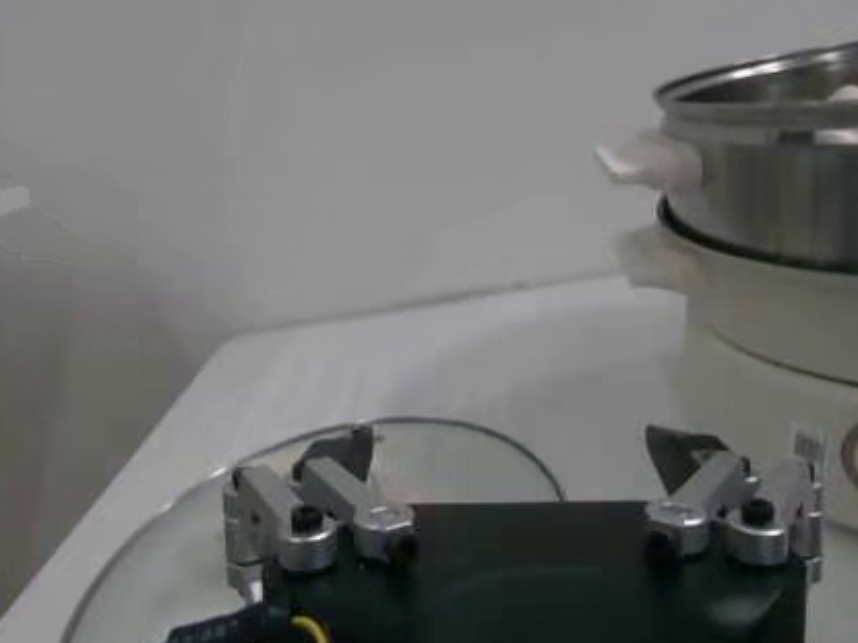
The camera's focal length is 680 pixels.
[request] The handle @ column 660, row 162: how wide? Tell me briefly.
[reply] The handle @ column 660, row 162 is approximately 5.4 centimetres in width.
[request] I'd like the distance from the camera to the lid @ column 443, row 462. Tell me briefly.
[reply] From where the picture was taken, the lid @ column 443, row 462 is about 46.3 centimetres away.
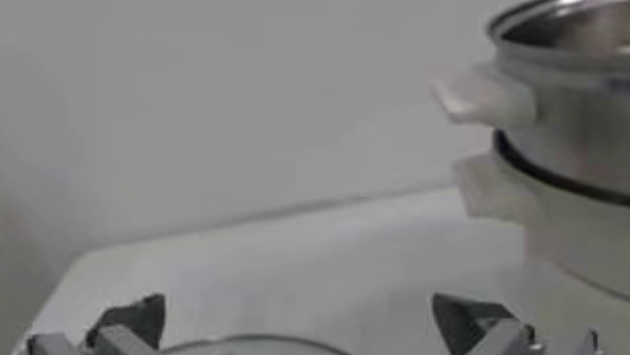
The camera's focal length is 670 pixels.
[request] I'd like the distance from the camera to the handle @ column 483, row 96. Tell me briefly.
[reply] From where the picture was taken, the handle @ column 483, row 96 is about 36.4 centimetres away.
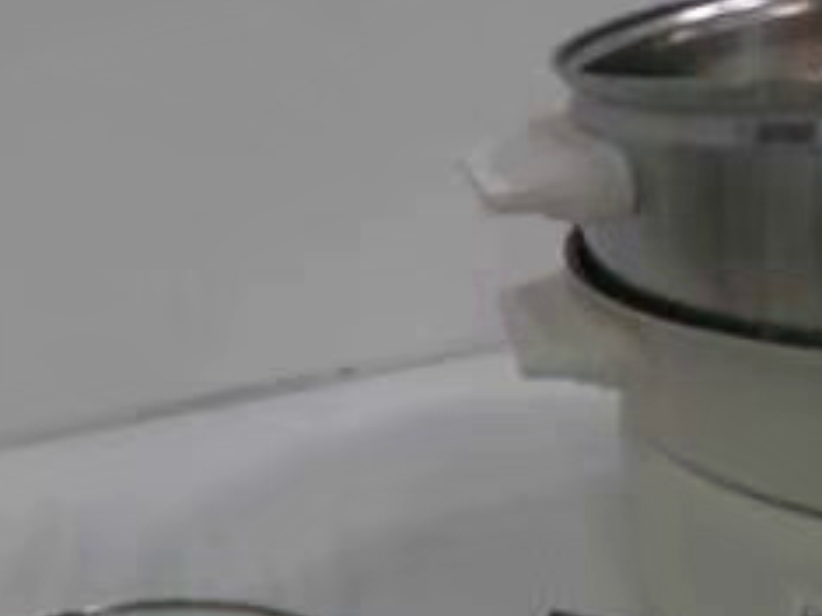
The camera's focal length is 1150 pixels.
[request] I'd like the distance from the camera to the handle @ column 540, row 173. Tell me briefly.
[reply] From where the picture was taken, the handle @ column 540, row 173 is about 36.5 centimetres away.
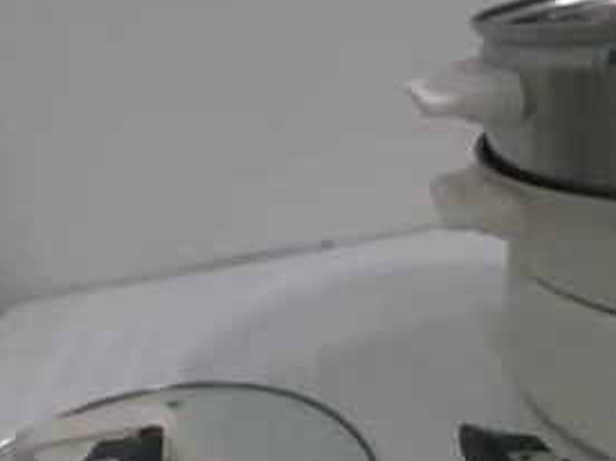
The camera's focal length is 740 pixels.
[request] I'd like the distance from the camera to the handle @ column 475, row 93. Tell me briefly.
[reply] From where the picture was taken, the handle @ column 475, row 93 is about 34.6 centimetres away.
